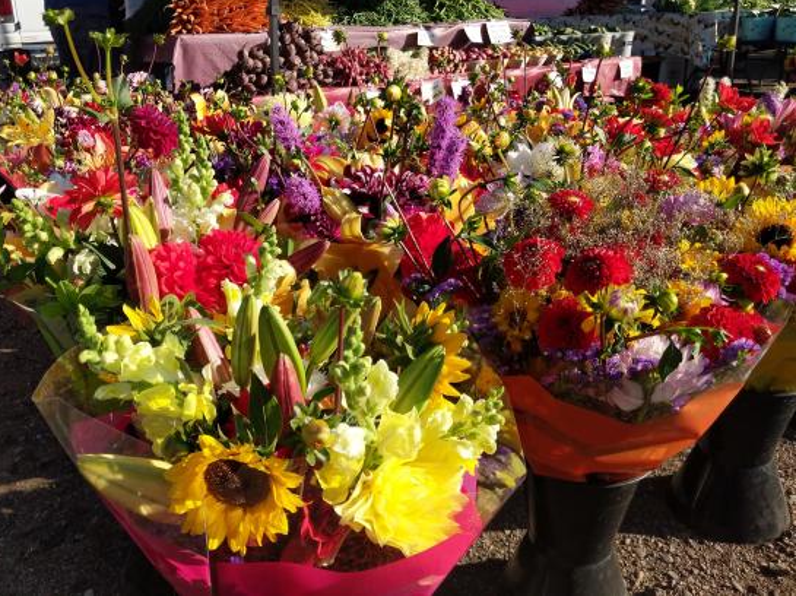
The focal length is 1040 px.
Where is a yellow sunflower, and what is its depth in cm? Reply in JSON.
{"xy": [232, 494], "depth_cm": 90.0}
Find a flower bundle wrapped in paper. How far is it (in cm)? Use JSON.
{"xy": [285, 431], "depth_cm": 92.1}
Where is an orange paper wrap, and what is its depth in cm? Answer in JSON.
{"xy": [603, 436], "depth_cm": 109.0}
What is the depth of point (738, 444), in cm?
139.2
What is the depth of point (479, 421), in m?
0.914
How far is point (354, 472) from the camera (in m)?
0.889
